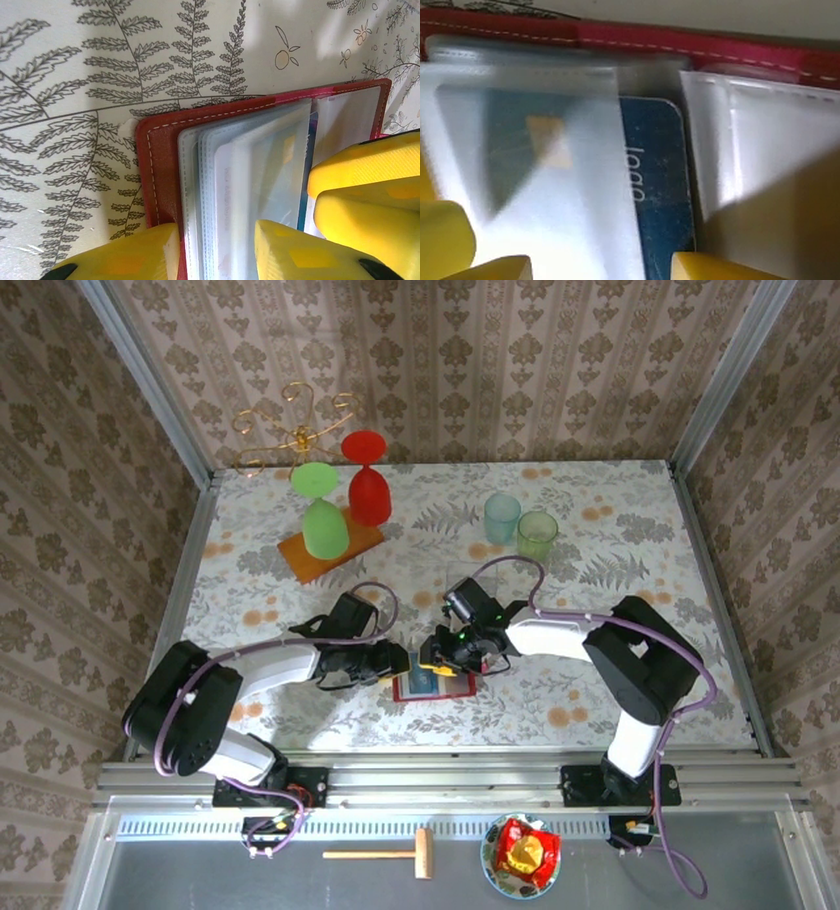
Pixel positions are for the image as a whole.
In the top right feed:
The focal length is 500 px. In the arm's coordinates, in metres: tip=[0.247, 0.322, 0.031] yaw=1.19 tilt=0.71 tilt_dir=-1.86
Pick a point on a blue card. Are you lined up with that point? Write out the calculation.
Blue card: pixel (658, 203)
Where the gripper would land if it went straight down: (633, 248)
Offset right in the image ≈ 0.004 m
Offset up in the image ≈ 0.012 m
Image right, in the arm's axes = (cos(yaw), sin(yaw)) = (cos(1.19), sin(1.19)) = (0.372, 0.928)
Image up, in the arm's axes = (-sin(yaw), cos(yaw)) = (-0.928, 0.372)
Move = offset right × image right + offset up × image up = 0.004 × (0.372, 0.928) + 0.012 × (-0.928, 0.372) = (-0.010, 0.008) m
Target = tip + move = (0.247, 0.322) + (-0.010, 0.008) = (0.237, 0.330) m
Length of the move = √((-0.010)² + 0.008²) = 0.013 m
Lined up (within 0.02 m)? 0.013 < 0.02, so yes
